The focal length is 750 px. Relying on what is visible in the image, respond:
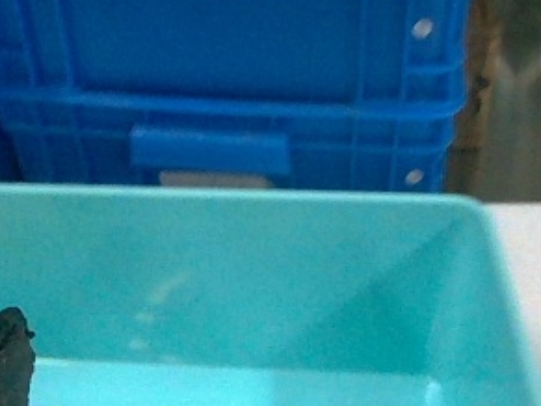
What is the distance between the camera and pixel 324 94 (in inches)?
18.52

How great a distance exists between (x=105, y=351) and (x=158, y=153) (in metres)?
0.161

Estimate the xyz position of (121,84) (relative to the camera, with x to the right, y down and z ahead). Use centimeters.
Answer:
(-9.7, -7.7, 48.1)

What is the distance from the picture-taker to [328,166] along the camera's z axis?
0.494 metres

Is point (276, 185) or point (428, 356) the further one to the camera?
point (276, 185)

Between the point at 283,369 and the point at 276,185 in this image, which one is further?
the point at 276,185

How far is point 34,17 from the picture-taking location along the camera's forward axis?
45.8cm

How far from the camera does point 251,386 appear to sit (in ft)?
1.169

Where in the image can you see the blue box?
[114, 218]

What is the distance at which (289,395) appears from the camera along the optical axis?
0.352 m

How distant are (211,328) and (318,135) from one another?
175 millimetres

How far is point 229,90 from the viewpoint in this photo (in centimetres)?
47.6

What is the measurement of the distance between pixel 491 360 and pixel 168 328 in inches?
5.99

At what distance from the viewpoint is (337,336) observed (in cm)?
34.8

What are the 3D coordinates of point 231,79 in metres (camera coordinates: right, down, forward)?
(-0.025, -0.079, 0.471)

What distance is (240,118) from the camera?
1.565 feet

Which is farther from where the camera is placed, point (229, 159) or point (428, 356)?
point (229, 159)

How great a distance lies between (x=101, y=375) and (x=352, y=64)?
0.234m
